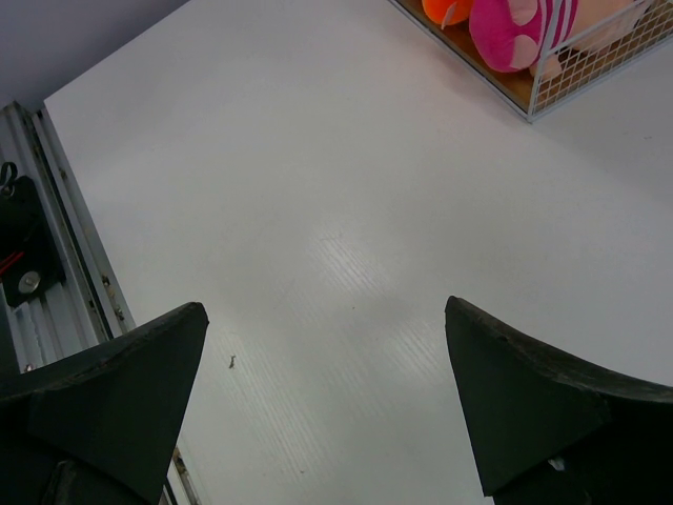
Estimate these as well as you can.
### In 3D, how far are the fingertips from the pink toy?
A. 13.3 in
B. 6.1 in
A. 13.3 in

